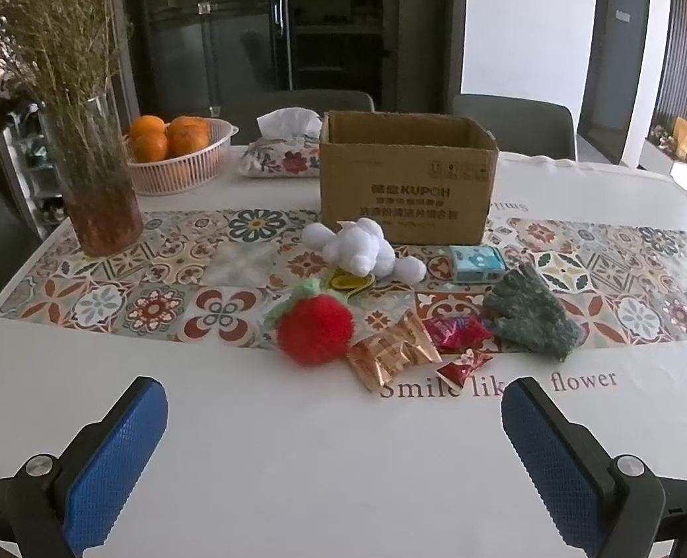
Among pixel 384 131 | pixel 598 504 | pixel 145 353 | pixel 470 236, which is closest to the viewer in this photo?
pixel 598 504

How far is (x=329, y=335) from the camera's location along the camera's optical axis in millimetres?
392

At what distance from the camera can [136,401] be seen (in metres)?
0.093

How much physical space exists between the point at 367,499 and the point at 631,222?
0.700 m

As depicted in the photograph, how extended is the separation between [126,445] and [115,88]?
1989 mm

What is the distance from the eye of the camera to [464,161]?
1.582ft

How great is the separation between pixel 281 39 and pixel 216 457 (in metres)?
1.663

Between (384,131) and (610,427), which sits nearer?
(610,427)

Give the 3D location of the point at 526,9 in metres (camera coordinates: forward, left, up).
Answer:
(1.254, -0.752, 1.079)

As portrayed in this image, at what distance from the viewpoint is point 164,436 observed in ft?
1.116

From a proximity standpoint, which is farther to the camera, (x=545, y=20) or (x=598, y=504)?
(x=545, y=20)

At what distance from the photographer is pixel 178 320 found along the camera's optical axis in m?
0.460

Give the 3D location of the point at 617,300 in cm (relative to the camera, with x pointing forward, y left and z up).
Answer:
(47.6, -38.4, -3.3)

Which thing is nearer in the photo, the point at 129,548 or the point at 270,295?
the point at 129,548

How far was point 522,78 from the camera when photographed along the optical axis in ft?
4.748

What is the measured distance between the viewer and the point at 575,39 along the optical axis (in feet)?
4.261

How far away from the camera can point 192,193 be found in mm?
707

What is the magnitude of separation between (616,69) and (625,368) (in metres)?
3.573

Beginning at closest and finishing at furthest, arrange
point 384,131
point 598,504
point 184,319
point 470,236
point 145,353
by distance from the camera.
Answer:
point 598,504 < point 145,353 < point 184,319 < point 470,236 < point 384,131

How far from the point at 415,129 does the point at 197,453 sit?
0.537m

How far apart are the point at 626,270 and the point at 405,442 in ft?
1.500

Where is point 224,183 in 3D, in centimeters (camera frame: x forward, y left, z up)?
(73.7, 22.7, 18.1)

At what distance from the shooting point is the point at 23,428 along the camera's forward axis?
0.320 m
